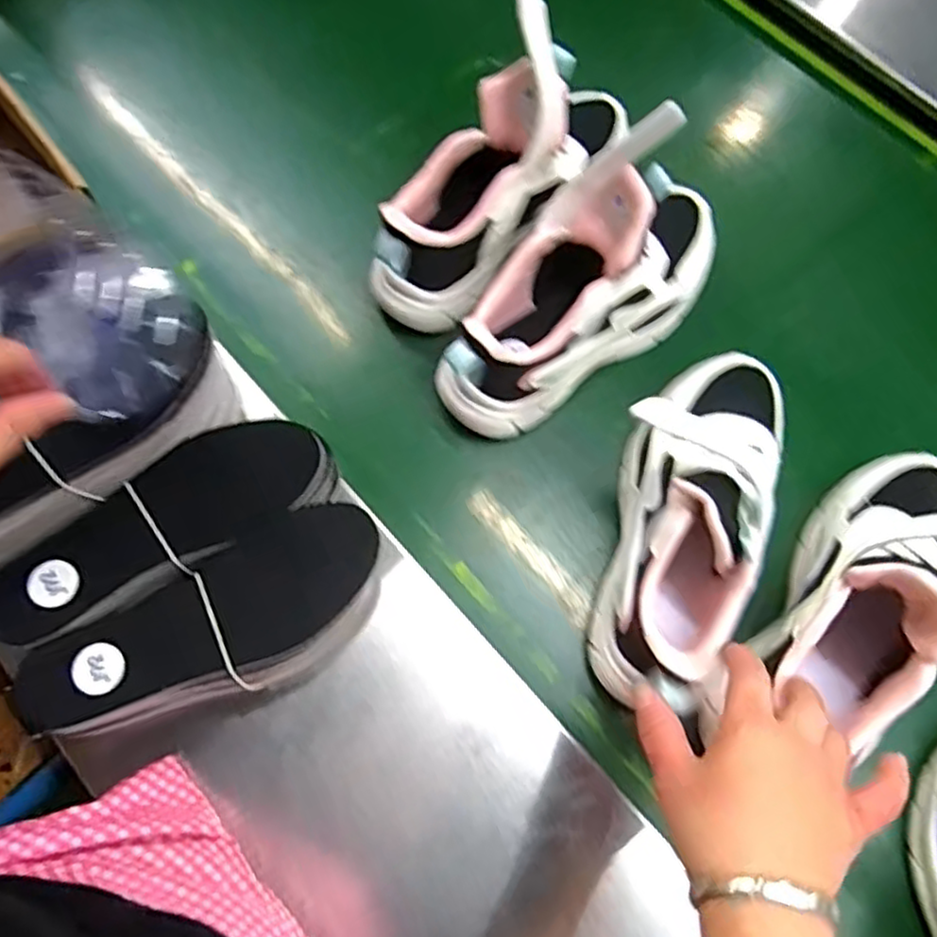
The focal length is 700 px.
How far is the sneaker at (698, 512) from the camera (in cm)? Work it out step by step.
Edges: (746, 355), (675, 712)
True span parallel to the image plane ≈ 22.8 cm
Span in the image = sqrt((746 - 675)^2 + (712 - 355)^2) = 364 px
Distance from the camera = focal length * true span / span in the image = 700 * 22.8 / 364 = 43.8 cm
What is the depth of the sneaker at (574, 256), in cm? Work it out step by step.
Edges: (447, 413), (697, 191)
True span parallel to the image plane ≈ 21.8 cm
Span in the image = sqrt((697 - 447)^2 + (413 - 191)^2) = 334 px
Distance from the camera = focal length * true span / span in the image = 700 * 21.8 / 334 = 45.7 cm
